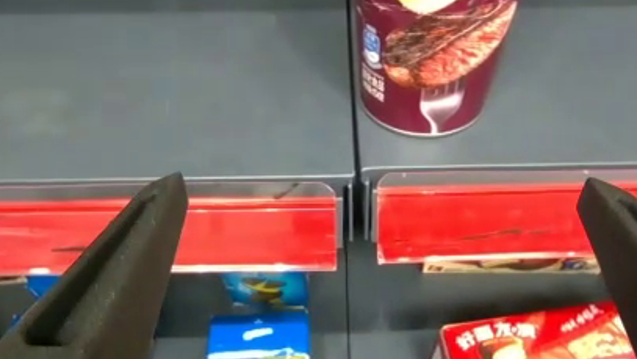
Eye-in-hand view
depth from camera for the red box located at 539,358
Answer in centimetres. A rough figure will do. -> 48 centimetres
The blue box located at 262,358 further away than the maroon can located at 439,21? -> Yes
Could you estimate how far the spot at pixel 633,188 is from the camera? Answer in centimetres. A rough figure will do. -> 23 centimetres
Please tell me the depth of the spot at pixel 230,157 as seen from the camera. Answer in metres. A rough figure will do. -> 0.26 metres
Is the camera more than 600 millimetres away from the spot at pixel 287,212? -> No
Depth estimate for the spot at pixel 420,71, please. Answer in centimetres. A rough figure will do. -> 23 centimetres
